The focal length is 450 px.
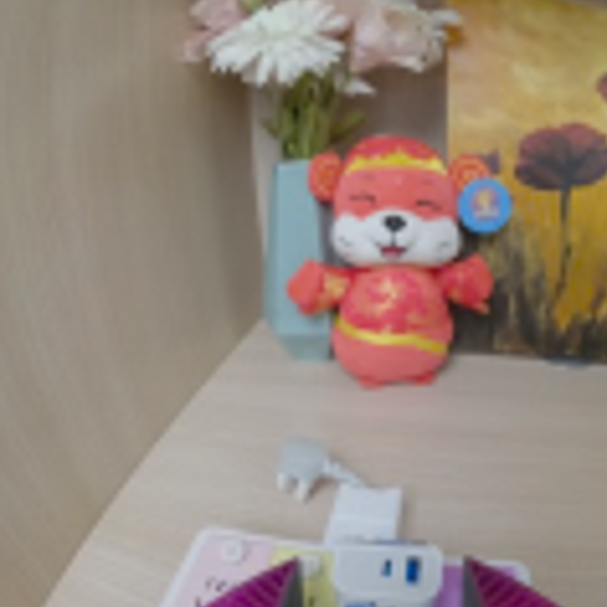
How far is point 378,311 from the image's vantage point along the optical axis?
0.38 metres

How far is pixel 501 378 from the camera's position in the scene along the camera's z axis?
39.9cm

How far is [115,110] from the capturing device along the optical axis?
12.21 inches

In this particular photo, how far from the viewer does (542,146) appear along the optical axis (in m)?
0.37

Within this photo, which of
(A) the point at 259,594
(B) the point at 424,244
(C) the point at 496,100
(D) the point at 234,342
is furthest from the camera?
(D) the point at 234,342

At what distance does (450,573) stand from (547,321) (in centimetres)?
30.5

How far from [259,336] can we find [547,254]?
340 mm

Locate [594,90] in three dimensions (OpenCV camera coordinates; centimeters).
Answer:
(26.9, -23.2, 34.1)

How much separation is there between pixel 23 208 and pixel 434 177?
1.045ft

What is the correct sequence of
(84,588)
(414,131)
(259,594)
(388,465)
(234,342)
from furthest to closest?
(234,342) → (414,131) → (388,465) → (84,588) → (259,594)

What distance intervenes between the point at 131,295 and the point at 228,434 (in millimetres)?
144

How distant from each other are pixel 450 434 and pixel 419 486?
64mm

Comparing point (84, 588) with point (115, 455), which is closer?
point (84, 588)

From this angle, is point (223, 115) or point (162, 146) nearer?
point (162, 146)

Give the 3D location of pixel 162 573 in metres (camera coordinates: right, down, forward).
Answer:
(-0.099, 0.166, 0.242)

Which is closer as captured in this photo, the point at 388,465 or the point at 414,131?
the point at 388,465

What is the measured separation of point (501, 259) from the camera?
40.7 cm

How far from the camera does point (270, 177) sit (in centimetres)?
54.7

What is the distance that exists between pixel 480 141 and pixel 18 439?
45.1 cm

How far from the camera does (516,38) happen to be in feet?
1.18

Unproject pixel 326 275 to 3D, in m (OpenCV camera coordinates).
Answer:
(0.020, -0.025, 0.397)

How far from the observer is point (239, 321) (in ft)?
1.76

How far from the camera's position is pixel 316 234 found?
415mm
